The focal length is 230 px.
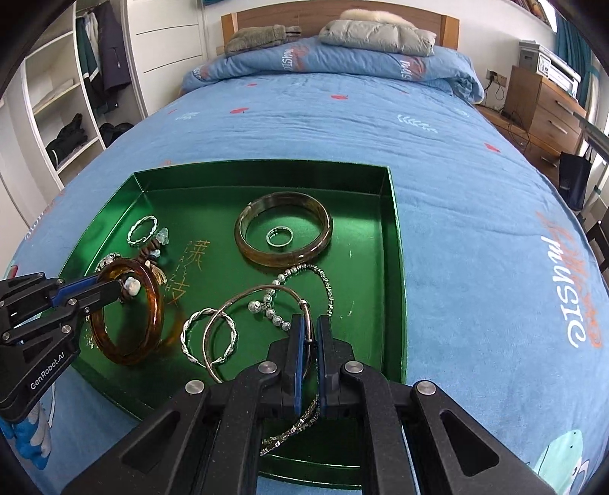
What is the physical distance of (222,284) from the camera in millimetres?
159

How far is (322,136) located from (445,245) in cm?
24.5

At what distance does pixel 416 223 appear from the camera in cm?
19.5

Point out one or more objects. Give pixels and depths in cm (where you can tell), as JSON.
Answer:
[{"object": "amber bangle", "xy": [152, 305]}, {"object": "thin silver bangle", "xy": [244, 301]}, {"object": "pearl chain", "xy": [305, 272]}, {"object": "green tray", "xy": [390, 213], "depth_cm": 16.1}, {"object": "brown bangle", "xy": [284, 259]}]

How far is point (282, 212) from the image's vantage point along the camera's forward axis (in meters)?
0.198

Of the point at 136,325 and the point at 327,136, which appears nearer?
the point at 136,325

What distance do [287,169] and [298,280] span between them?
0.107m

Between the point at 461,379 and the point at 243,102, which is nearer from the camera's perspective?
the point at 461,379

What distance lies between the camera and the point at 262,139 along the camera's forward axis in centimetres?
31.8

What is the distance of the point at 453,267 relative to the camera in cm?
16.4

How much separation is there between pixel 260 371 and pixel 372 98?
671 mm

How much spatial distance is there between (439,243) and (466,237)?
3.6cm

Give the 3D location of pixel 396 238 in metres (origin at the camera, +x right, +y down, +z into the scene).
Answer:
(0.054, -0.013, 0.140)

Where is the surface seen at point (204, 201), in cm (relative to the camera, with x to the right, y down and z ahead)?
(-10.8, -5.9, 21.7)

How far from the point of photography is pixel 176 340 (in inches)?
5.25

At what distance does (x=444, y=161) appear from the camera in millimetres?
280

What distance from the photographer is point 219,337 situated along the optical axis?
0.136m

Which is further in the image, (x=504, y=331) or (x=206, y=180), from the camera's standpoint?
(x=206, y=180)
